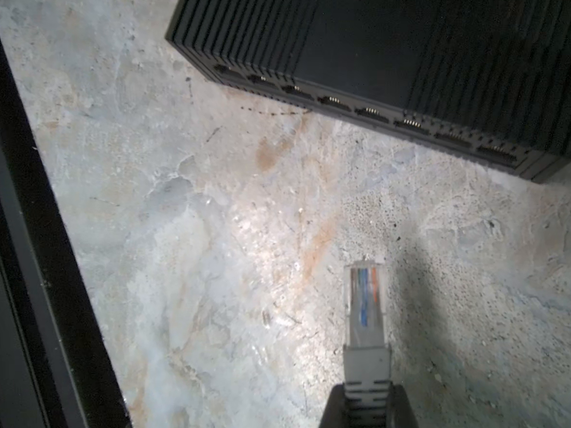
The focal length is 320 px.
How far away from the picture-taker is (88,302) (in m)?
0.168

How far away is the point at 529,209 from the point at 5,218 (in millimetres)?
227

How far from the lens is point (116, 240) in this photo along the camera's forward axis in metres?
0.164

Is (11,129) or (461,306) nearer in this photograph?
(461,306)

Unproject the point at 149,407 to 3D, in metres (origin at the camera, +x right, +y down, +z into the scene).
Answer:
(-0.052, 0.073, 0.149)

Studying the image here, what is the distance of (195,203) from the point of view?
151 mm

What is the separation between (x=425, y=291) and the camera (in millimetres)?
110

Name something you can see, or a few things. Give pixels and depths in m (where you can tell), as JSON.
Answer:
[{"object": "ribbed black switch", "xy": [392, 21], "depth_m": 0.101}, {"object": "plug", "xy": [364, 302]}]

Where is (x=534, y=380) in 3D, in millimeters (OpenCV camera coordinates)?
(83, 53, 93)

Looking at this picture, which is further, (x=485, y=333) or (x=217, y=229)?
(x=217, y=229)

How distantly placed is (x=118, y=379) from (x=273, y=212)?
0.092 meters

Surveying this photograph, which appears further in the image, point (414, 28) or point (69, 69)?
point (69, 69)

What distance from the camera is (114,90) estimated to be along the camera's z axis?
0.174m

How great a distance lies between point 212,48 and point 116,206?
8.1cm

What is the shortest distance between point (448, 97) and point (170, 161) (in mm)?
118

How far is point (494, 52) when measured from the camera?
8.7 cm

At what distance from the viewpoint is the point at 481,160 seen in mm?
103

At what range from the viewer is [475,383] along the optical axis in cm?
10.1
